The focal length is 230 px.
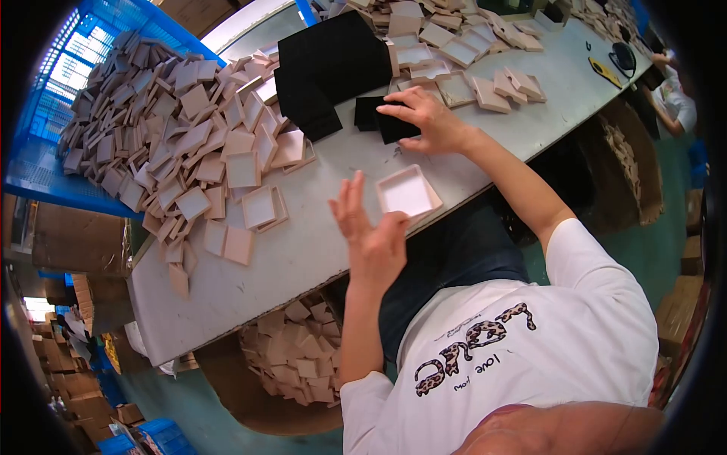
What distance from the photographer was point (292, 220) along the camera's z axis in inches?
18.07

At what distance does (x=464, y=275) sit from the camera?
45.8 cm

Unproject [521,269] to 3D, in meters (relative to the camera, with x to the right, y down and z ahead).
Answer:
(0.368, 0.096, 0.449)

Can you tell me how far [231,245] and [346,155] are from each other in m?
0.324

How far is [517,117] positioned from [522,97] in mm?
53

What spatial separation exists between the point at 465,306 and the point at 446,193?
0.667 ft

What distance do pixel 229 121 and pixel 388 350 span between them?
70.9 cm

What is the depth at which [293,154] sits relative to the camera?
0.447 metres

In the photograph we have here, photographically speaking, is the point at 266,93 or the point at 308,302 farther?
the point at 308,302

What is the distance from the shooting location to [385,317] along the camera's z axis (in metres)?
0.541

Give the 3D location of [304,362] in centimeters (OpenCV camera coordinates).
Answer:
(-21.3, 48.6, 72.6)

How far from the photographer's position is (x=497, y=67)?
0.397m

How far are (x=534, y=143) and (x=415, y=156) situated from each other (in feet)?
0.920

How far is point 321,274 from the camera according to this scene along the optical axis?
0.444m

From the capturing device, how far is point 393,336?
0.514 metres

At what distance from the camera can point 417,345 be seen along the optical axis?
1.096 ft

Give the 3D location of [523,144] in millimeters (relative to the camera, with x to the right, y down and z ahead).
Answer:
(337, -177, 385)

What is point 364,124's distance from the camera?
44.5cm

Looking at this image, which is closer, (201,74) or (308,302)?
(201,74)

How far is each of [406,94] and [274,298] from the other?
0.467m
